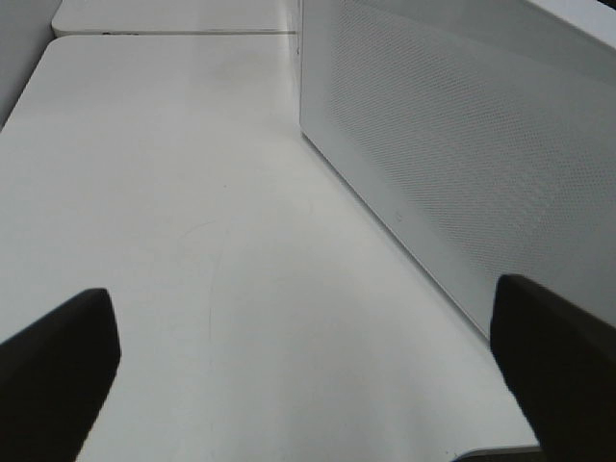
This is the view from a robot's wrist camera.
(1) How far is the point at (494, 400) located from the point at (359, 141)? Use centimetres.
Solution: 24.2
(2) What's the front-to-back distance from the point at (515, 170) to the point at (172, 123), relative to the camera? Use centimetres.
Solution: 26.4
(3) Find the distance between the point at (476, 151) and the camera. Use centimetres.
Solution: 31.8
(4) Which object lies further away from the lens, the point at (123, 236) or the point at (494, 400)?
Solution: point at (123, 236)
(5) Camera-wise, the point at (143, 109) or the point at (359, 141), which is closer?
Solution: point at (359, 141)
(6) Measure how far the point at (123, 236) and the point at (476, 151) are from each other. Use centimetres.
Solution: 32.1
